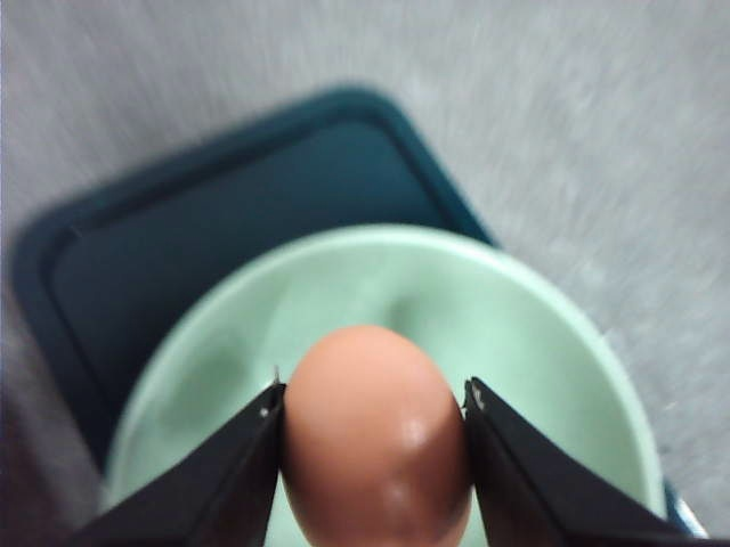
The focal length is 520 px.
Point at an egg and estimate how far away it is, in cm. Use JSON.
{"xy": [376, 458], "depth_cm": 10.2}
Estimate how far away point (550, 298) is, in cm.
14.8
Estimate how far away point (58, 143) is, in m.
0.205
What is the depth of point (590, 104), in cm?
25.0
